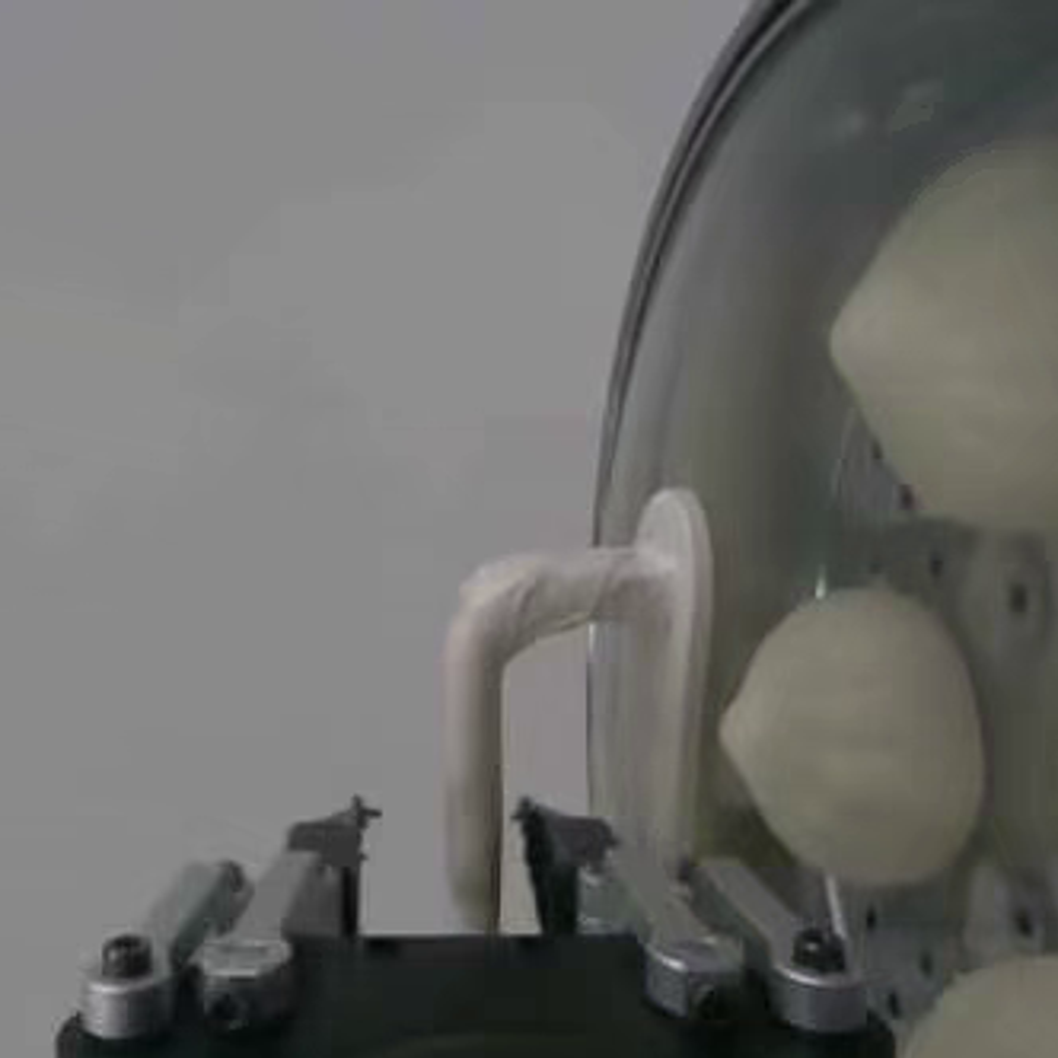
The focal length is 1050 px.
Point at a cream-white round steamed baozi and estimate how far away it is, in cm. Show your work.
Position in the image: (852, 744)
Opposite edges: (792, 611), (936, 871)
Size in the image = sqrt((936 - 792)^2 + (871 - 611)^2) = 297 px
Real size: about 7.1 cm
Distance from the camera = focal length * real size / size in the image = 1050 * 7.1 / 297 = 25.1 cm
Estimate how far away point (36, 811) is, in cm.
48.0
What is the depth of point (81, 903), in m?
0.48
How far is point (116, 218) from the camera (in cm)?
46.6
